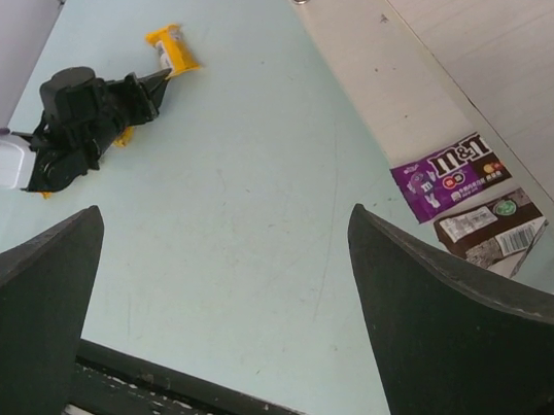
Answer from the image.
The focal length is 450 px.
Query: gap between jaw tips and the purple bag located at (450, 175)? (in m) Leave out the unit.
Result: 0.362
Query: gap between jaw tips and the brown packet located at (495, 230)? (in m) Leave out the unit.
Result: 0.349
